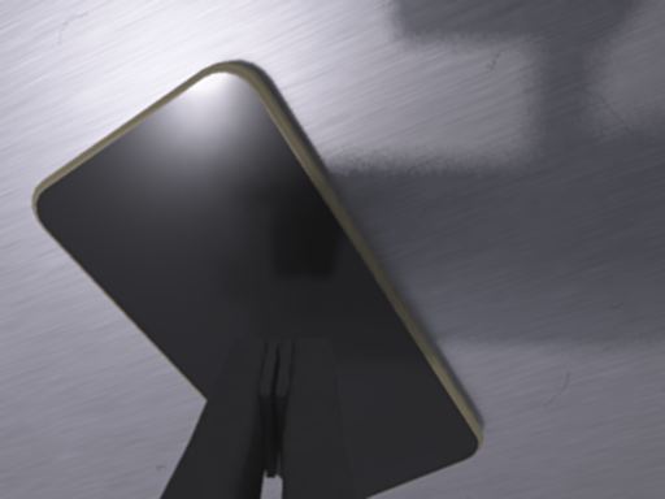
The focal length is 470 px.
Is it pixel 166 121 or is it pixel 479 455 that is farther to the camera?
pixel 479 455

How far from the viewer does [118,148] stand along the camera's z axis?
0.11m

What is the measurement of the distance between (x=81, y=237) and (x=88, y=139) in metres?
0.03

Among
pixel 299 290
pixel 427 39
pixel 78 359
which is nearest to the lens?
pixel 427 39

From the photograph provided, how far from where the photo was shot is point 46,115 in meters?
0.12

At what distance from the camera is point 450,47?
0.11m

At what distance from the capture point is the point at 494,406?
0.16 meters

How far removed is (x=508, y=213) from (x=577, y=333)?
49mm

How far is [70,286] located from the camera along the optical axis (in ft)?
0.46

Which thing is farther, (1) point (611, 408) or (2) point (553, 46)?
(1) point (611, 408)

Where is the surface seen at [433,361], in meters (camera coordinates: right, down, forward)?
(0.031, 0.034, 0.141)

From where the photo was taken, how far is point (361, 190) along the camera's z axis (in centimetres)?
12.6

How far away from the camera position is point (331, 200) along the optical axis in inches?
4.71

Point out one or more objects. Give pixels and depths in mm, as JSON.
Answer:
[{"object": "phone", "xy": [253, 260], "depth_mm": 126}]

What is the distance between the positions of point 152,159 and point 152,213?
0.048 feet

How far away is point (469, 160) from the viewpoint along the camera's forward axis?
0.12 metres

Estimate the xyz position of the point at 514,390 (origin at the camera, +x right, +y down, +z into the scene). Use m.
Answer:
(0.061, 0.047, 0.156)
